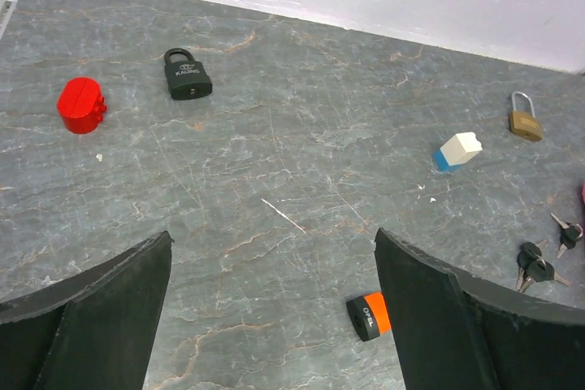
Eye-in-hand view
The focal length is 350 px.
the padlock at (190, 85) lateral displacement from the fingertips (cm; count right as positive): -11.4
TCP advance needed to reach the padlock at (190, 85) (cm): 33.0
